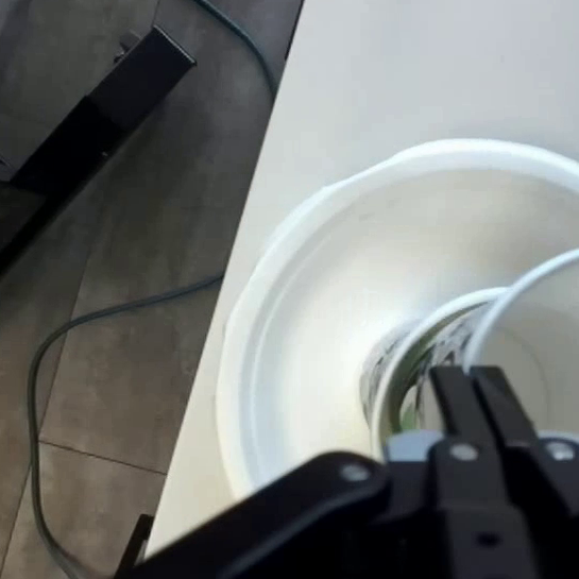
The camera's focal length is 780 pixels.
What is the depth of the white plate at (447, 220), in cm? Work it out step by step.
Actual size ~ 18.9 cm
Opposite edges: (216, 415), (569, 159)
Size in the image = sqrt((569 - 216)**2 + (415 - 159)**2) = 436 px
Distance = focal length * actual size / size in the image = 780 * 18.9 / 436 = 33.8 cm
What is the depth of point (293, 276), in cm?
33.9
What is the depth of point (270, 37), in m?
1.155
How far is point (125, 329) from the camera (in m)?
1.186
